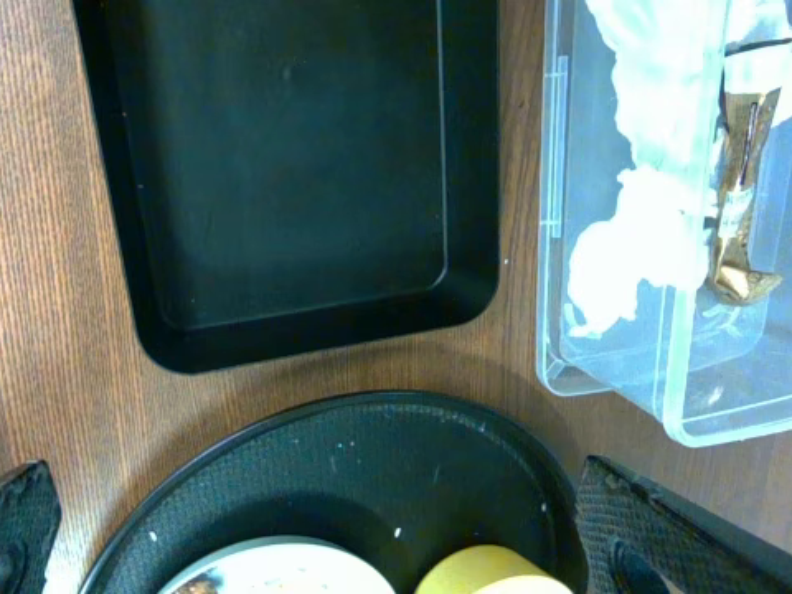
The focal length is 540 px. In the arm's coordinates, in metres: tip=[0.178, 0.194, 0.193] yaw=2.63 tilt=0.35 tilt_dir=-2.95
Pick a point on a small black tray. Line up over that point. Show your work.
Small black tray: pixel (296, 114)
Going straight down, the gripper lands at: (220, 274)
Offset right in the image ≈ 0.043 m
Offset up in the image ≈ 0.084 m
Image right, in the arm's axes = (cos(yaw), sin(yaw)) = (cos(2.63), sin(2.63)) = (-0.872, 0.490)
Image up, in the arm's axes = (-sin(yaw), cos(yaw)) = (-0.490, -0.872)
Move = offset right × image right + offset up × image up = 0.043 × (-0.872, 0.490) + 0.084 × (-0.490, -0.872) = (-0.079, -0.052) m
Goal = tip + move = (0.178, 0.194) + (-0.079, -0.052) = (0.099, 0.142) m
Distance to move = √((-0.079)² + (-0.052)²) = 0.095 m
Lined up to begin with (within 0.02 m)? 0.095 ≥ 0.02, so no
